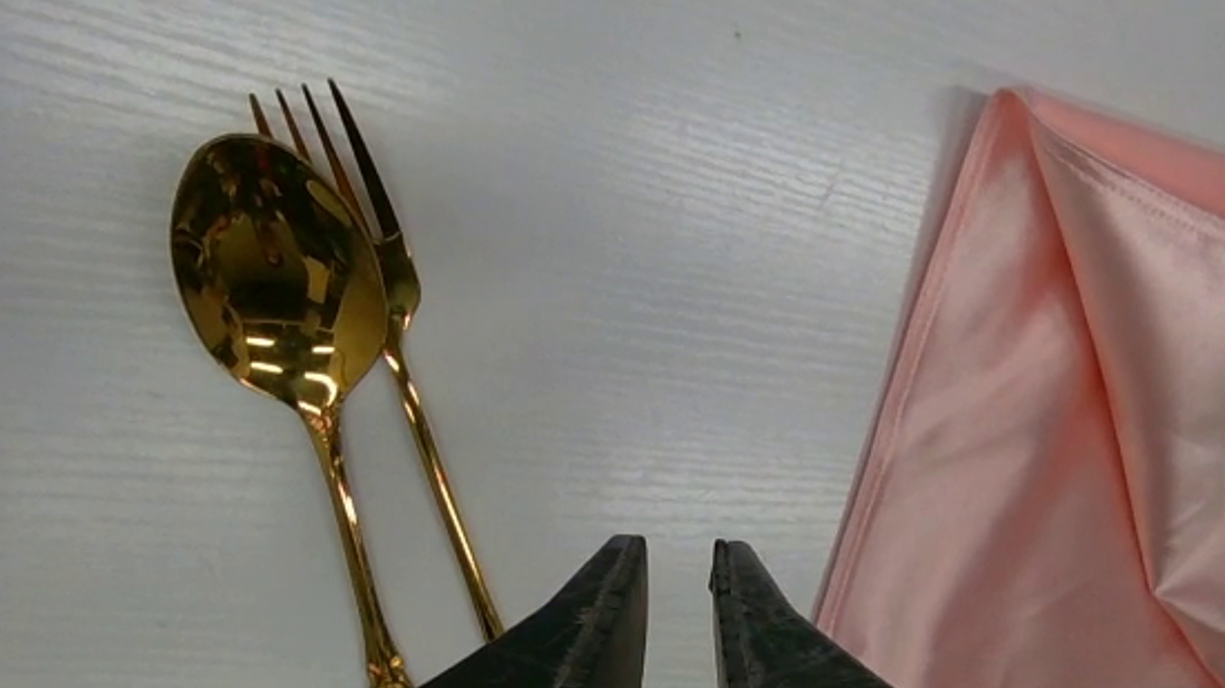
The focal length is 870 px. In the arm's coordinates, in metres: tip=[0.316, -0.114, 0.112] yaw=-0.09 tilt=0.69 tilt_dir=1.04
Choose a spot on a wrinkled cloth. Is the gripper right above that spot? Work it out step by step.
Wrinkled cloth: pixel (1139, 484)
Going straight down, the gripper lands at: (569, 421)
Gap right in the image ≈ 0.211 m
Gap up in the image ≈ -0.042 m
Image right, in the arm's axes = (cos(yaw), sin(yaw)) = (cos(-0.09), sin(-0.09)) = (0.996, -0.090)
Image up, in the arm's axes = (-sin(yaw), cos(yaw)) = (0.090, 0.996)
Move = gap right × image right + gap up × image up = 0.211 × (0.996, -0.090) + (-0.042) × (0.090, 0.996) = (0.206, -0.061) m
Target = tip + move = (0.316, -0.114) + (0.206, -0.061) = (0.522, -0.175) m
Length of the move = √(0.206² + (-0.061)²) = 0.215 m
Lined up (within 0.02 m)? 0.215 ≥ 0.02, so no
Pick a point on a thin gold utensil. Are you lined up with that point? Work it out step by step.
Thin gold utensil: pixel (272, 254)
Going straight down, the gripper lands at: (569, 421)
Gap right in the image ≈ -0.066 m
Gap up in the image ≈ 0.048 m
Image right, in the arm's axes = (cos(yaw), sin(yaw)) = (cos(-0.09), sin(-0.09)) = (0.996, -0.090)
Image up, in the arm's axes = (-sin(yaw), cos(yaw)) = (0.090, 0.996)
Move = gap right × image right + gap up × image up = -0.066 × (0.996, -0.090) + 0.048 × (0.090, 0.996) = (-0.061, 0.054) m
Target = tip + move = (0.316, -0.114) + (-0.061, 0.054) = (0.255, -0.060) m
Length of the move = √((-0.061)² + 0.054²) = 0.081 m
Lined up (within 0.02 m)? 0.081 ≥ 0.02, so no
